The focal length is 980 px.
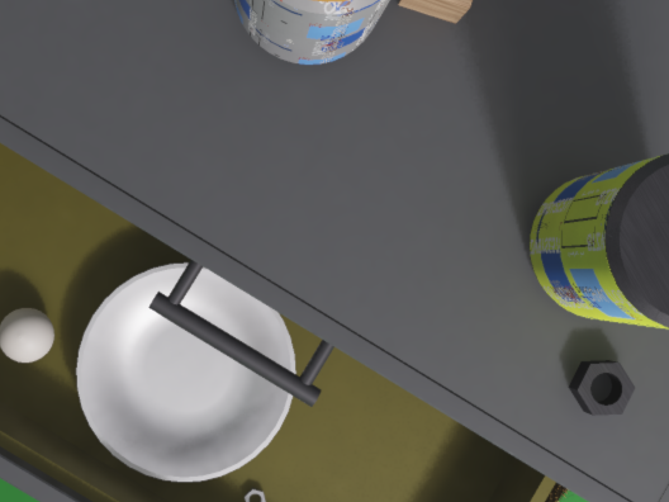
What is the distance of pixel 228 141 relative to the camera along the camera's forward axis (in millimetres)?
491

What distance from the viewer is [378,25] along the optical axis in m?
0.500

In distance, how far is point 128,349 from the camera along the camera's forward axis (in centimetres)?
65.7

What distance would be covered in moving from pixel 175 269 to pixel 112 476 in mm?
142

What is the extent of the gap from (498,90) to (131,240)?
284mm

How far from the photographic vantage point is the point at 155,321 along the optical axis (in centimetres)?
66.0

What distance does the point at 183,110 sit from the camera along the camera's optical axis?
48.9cm

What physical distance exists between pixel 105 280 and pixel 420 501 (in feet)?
0.866

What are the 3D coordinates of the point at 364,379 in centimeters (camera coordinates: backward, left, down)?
(-67.9, -2.0, 8.9)

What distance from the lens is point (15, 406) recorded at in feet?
2.145

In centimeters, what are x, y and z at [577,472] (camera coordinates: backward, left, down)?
(-51.5, -12.6, 11.5)

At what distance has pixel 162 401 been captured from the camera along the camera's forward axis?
660 millimetres

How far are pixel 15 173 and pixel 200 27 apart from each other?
23.1cm

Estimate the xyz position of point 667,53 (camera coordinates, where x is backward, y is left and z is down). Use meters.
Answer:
(-0.516, -0.173, -0.103)

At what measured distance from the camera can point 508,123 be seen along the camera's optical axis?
1.661 feet

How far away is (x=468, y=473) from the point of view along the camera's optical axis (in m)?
0.685

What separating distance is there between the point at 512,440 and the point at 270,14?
250mm
